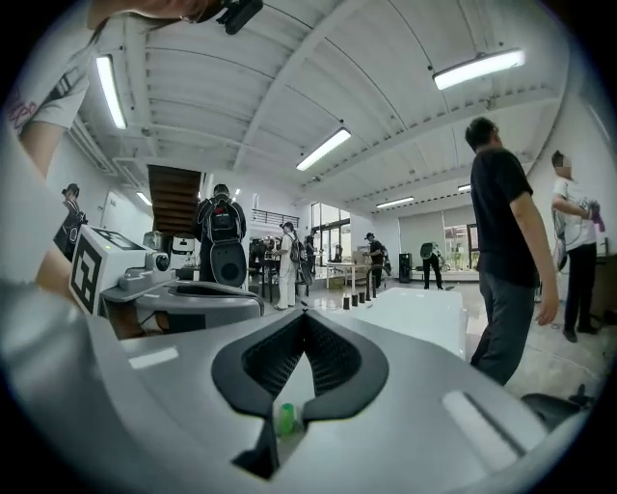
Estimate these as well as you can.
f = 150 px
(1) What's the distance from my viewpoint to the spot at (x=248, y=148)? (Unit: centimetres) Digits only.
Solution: 198.7
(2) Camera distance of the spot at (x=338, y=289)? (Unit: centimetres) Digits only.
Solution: 375.9
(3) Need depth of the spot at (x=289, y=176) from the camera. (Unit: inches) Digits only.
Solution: 127.7
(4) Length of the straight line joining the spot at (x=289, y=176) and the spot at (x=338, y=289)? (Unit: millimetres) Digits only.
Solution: 3160
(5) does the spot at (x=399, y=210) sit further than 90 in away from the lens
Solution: Yes
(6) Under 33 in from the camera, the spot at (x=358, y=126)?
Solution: No
